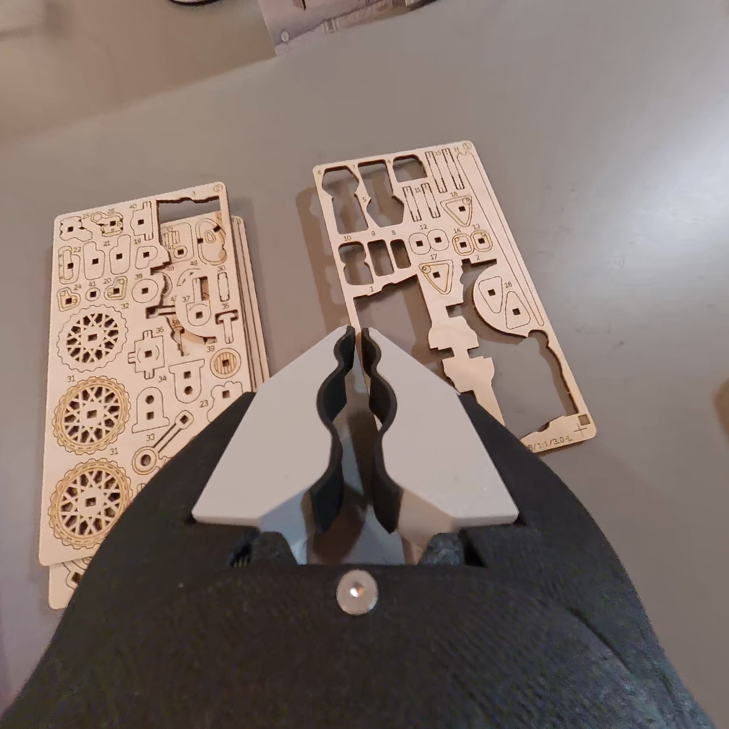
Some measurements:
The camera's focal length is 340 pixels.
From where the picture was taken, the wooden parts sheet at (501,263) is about 16.7 centimetres away.
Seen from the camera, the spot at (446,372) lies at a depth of 15.4 centimetres.
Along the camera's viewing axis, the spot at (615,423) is 14.7 centimetres out.
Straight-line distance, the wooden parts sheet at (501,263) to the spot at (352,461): 11.9 centimetres.
